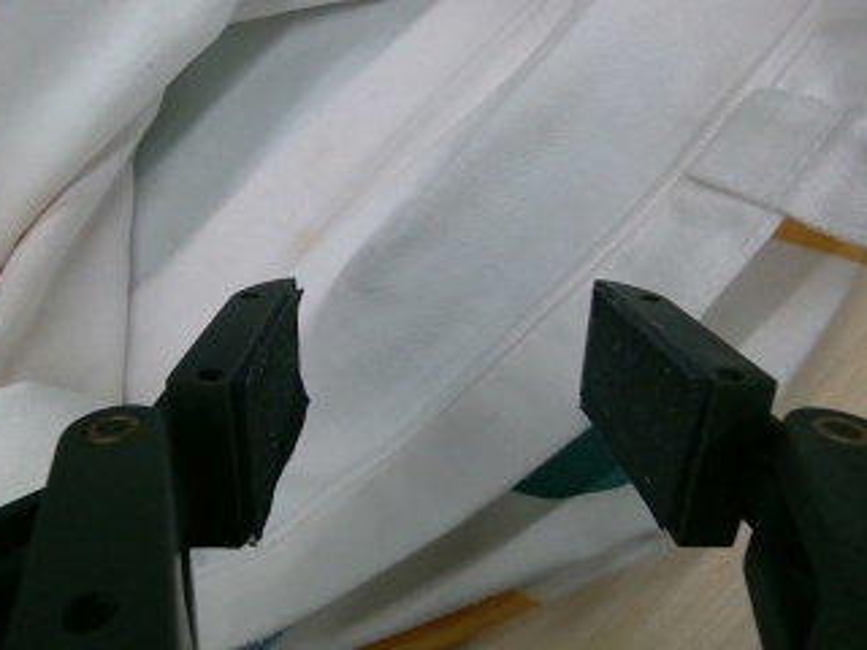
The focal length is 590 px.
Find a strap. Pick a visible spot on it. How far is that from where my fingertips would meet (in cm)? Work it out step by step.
Where the fingertips would meet: at (458, 335), depth ~ 11.2 cm
Strap: at (862, 169), depth ~ 10.4 cm
Forward = object depth - fingertip depth = 10.4 - 11.2 = -0.8 cm
Right of the fingertips ~ 7.2 cm
Down from the fingertips ~ -3.0 cm
Distance = sqrt(forward**2 + right**2 + down**2) = sqrt((-0.8)**2 + 7.2**2 + (-3.0)**2) = 7.8 cm
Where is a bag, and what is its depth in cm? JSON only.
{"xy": [448, 155], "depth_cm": 15.3}
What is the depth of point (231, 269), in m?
0.187
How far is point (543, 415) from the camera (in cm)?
12.2
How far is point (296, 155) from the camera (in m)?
0.194
